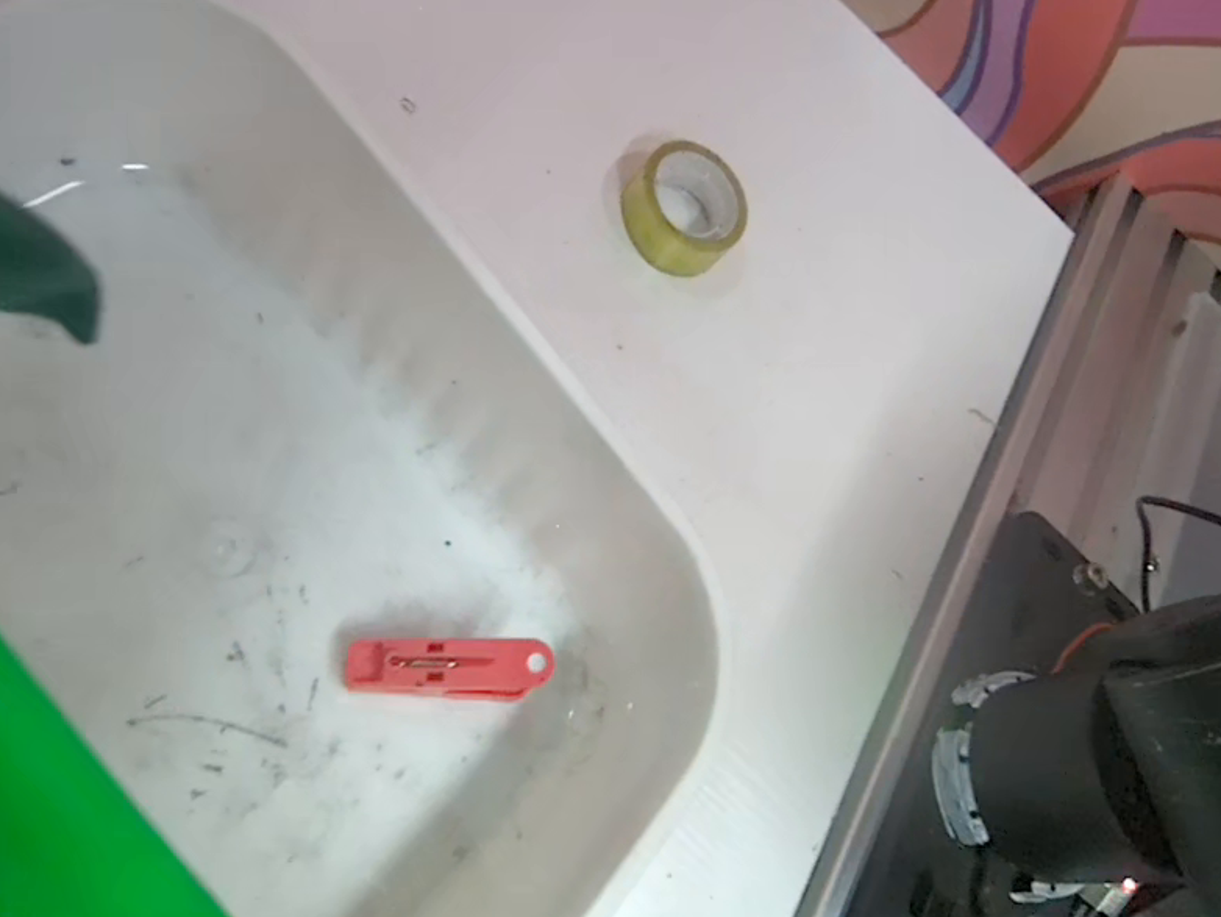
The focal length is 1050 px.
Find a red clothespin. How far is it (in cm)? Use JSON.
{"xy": [452, 663], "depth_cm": 28.8}
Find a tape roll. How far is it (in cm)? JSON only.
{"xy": [684, 203], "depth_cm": 39.5}
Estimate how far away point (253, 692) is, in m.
0.28
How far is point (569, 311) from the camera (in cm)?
36.4
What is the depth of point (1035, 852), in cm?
32.7
